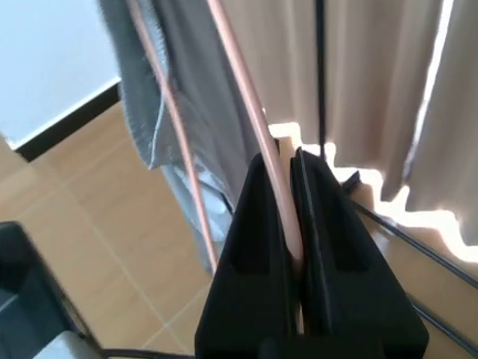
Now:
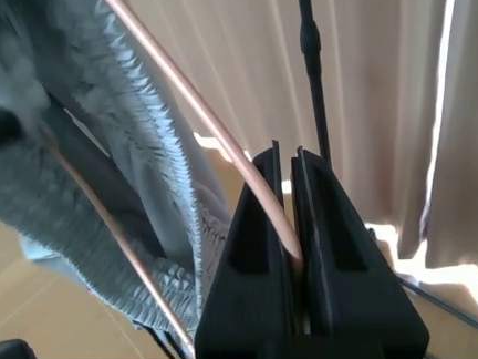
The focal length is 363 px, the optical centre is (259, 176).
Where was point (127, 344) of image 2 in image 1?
[114, 262]
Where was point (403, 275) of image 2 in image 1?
[382, 216]
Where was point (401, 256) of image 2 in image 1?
[382, 198]
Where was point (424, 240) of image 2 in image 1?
[406, 185]
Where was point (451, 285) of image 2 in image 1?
[427, 229]
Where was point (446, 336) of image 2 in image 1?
[416, 272]
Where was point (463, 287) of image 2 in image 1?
[436, 231]
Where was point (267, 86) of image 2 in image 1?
[268, 15]
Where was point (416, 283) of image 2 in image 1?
[394, 224]
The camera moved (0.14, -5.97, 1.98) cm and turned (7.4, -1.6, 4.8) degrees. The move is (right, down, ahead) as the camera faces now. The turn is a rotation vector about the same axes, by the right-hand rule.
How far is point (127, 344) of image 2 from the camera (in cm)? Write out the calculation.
In image 1: (114, 262)
Lens distortion: small
Corrected for the turn = (114, 262) rotated by (-7.4, 1.6, -4.8) degrees = (130, 324)
Shift in y = 324 - 344 = -20 px
Pixels from centre = 324 - 176 = 148 px
Depth = (focal length * move down - pixels from centre * move ahead) / shift = (363 * (-5.97) - 148 * 1.98) / (-20) = (-2167.11 - 293.04) / (-20) = -2460.15 / (-20) = 123.0 cm
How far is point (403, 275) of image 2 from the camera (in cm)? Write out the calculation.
In image 1: (382, 216)
Lens distortion: small
Corrected for the turn = (382, 216) rotated by (-7.4, 1.6, -4.8) degrees = (401, 254)
Shift in y = 254 - 275 = -21 px
Pixels from centre = 254 - 176 = 78 px
Depth = (focal length * move down - pixels from centre * move ahead) / shift = (363 * (-5.97) - 78 * 1.98) / (-21) = (-2167.11 - 154.44) / (-21) = -2321.55 / (-21) = 110.6 cm
